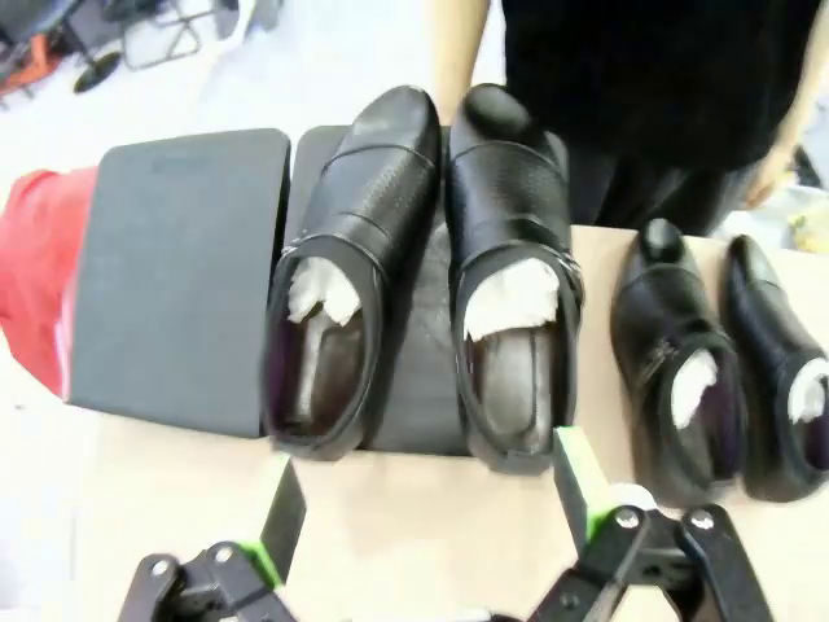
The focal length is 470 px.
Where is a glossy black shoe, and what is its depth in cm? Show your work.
Position in the image: (372, 200)
Edge pixels: (283, 251), (394, 282)
Span in the image = √((394 - 283)² + (282 - 251)²) = 115 px
Real span ≈ 6.5 cm
Distance from the camera = focal length · real span / span in the image = 470 · 6.5 / 115 = 26.6 cm
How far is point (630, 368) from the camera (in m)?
0.36
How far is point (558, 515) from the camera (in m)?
0.36
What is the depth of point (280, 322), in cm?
26.8
